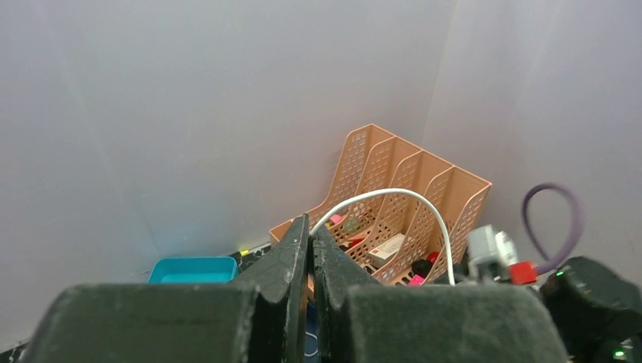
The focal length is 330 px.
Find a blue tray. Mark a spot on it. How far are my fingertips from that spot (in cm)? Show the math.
Where the fingertips would meet: pixel (309, 223), depth ≈ 14.9 cm
Blue tray: pixel (181, 270), depth ≈ 77.2 cm
Forward = object depth − fingertip depth = 77.2 − 14.9 = 62.3 cm
Right of the fingertips ≈ -31.5 cm
Down from the fingertips ≈ 18.5 cm
Distance = √(forward² + right² + down²) = √(62.3² + (-31.5)² + 18.5²) = 72.2 cm
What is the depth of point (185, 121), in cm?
62.2
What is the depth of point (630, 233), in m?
0.603
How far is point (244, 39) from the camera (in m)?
0.601
